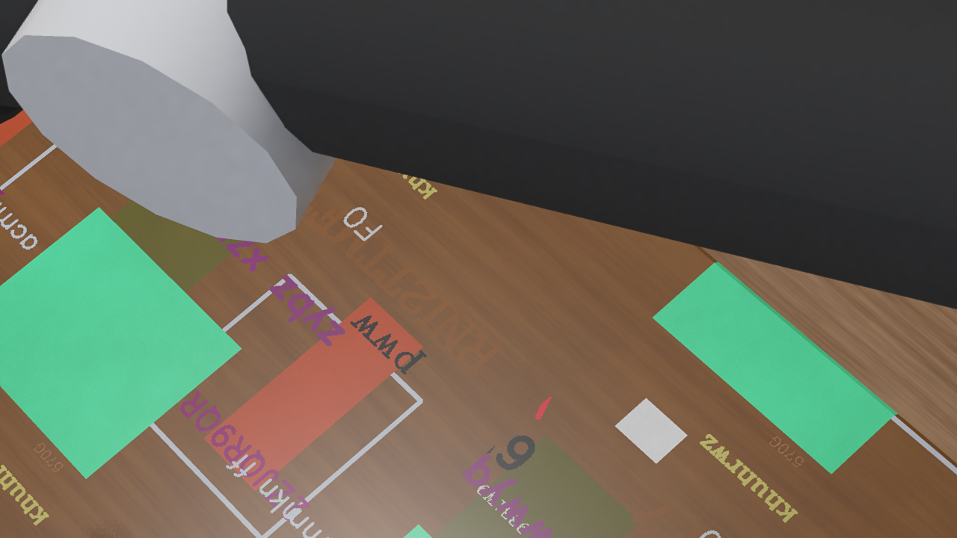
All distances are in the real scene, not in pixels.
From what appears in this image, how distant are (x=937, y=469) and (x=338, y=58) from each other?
41.2 centimetres

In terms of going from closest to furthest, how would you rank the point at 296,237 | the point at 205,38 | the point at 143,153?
the point at 205,38 → the point at 143,153 → the point at 296,237

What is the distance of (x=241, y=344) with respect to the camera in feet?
2.873

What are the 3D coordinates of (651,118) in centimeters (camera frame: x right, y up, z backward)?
(3.1, 2.7, -41.4)

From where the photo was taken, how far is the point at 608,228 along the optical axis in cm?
88.1

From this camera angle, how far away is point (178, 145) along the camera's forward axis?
0.509m

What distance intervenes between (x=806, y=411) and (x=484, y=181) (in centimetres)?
39.6

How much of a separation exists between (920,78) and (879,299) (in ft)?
4.193

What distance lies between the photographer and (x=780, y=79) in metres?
0.395

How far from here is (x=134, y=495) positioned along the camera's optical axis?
850 mm

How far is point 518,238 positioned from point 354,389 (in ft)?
0.283

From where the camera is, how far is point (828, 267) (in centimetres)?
40.7

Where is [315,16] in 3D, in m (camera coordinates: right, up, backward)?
(-0.033, 0.051, -0.472)

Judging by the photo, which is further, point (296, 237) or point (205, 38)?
point (296, 237)

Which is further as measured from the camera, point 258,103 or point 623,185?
point 258,103

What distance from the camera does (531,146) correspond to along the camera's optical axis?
438 millimetres

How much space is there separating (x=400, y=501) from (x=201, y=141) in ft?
1.159

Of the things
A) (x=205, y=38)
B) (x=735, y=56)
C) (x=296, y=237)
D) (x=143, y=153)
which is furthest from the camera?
(x=296, y=237)

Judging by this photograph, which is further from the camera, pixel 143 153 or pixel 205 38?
pixel 143 153

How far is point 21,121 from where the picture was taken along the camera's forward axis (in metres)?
0.939

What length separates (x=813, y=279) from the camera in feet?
5.416

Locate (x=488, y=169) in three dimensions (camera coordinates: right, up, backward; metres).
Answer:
(0.002, 0.019, -0.453)

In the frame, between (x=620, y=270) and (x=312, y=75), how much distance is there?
40.7cm
